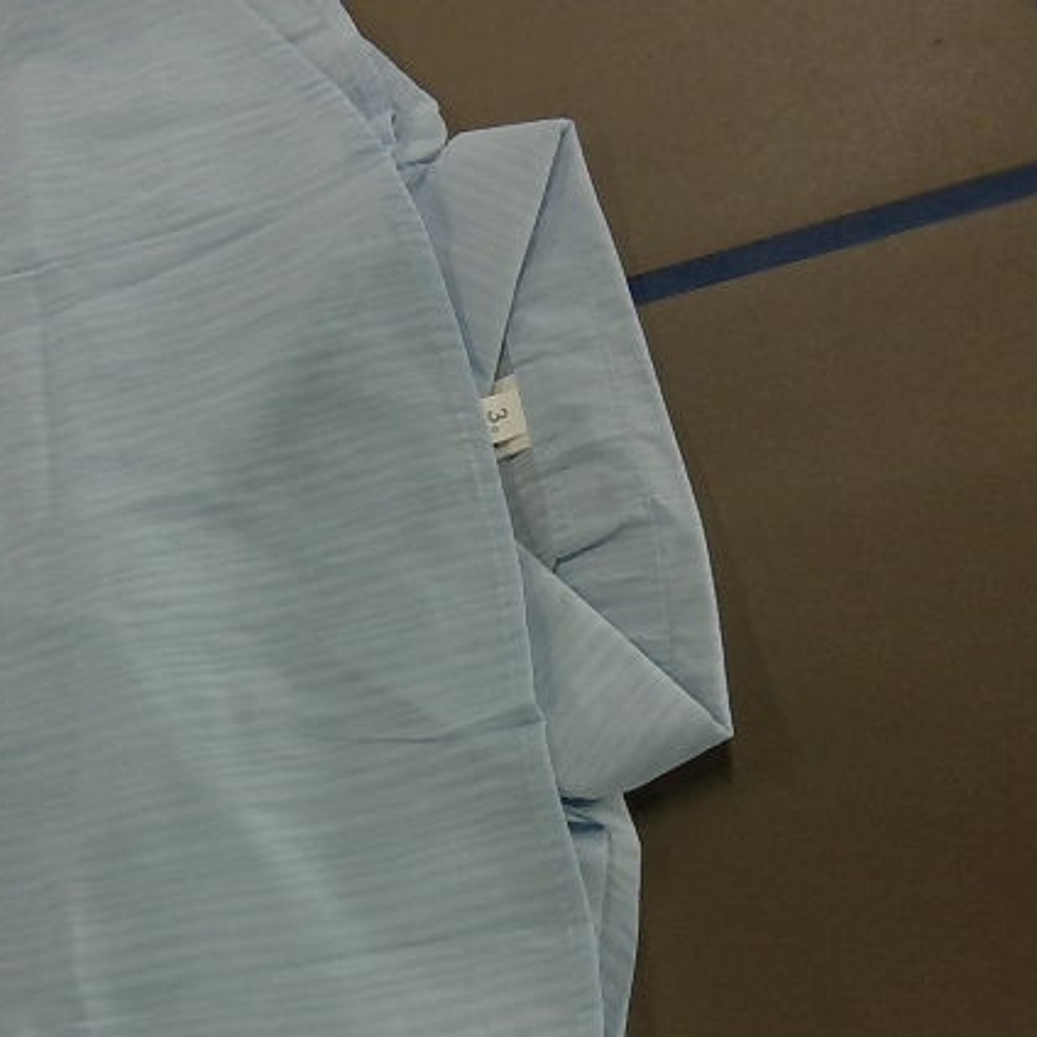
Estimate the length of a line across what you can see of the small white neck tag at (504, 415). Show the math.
Physical span ~ 2.2 cm
Edge pixels: (496, 384), (515, 450)
Span in the image = sqrt((515 - 496)**2 + (450 - 384)**2) = 69 px
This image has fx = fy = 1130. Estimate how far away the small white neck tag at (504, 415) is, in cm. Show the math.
Depth = focal length * physical span / span in the image = 1130 * 2.2 / 69 = 36.0 cm
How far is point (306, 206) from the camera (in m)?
0.384
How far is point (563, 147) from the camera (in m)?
0.358
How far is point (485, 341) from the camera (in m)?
0.351
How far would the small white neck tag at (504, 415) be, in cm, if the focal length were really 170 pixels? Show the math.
Depth = focal length * physical span / span in the image = 170 * 2.2 / 69 = 5.4 cm
